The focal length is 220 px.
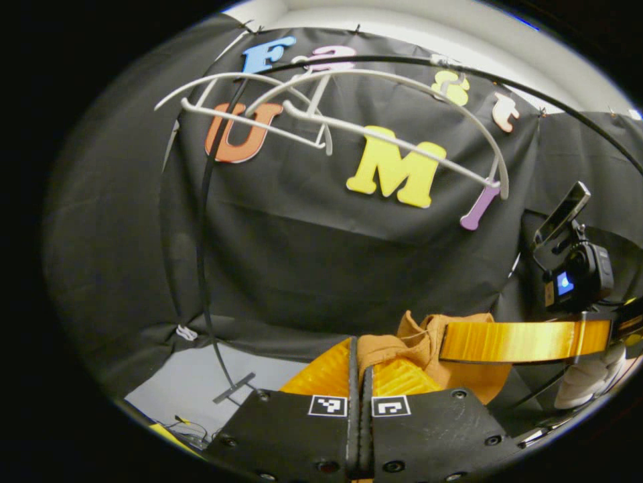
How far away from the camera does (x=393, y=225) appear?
757mm

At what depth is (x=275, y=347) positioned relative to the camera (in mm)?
1014

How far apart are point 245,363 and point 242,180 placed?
3.309 feet

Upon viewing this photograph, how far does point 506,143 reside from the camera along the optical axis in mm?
570

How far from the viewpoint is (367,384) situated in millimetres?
76

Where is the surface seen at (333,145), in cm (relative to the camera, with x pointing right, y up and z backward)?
(2.7, 36.9, -67.2)

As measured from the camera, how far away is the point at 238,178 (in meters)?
0.710

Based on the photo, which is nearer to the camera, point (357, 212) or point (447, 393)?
point (447, 393)

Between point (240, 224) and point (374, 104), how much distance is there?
2.273ft

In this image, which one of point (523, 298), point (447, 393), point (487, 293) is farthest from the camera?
point (487, 293)

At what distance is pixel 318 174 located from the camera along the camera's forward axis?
70.6 centimetres

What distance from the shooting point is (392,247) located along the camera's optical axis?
2.592ft

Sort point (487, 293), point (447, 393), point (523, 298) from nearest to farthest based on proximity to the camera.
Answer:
point (447, 393)
point (523, 298)
point (487, 293)

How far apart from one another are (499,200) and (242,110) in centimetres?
111.0

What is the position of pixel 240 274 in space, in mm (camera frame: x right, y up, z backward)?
(-340, -150, -849)

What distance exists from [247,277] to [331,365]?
82.3cm

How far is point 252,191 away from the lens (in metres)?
0.726

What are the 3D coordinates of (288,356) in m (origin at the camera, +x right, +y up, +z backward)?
(-0.215, -0.695, -1.020)

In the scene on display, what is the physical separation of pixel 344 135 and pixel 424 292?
0.795 metres

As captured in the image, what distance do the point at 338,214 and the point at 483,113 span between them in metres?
0.792

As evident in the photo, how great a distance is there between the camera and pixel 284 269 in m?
0.837

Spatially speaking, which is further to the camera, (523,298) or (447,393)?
(523,298)
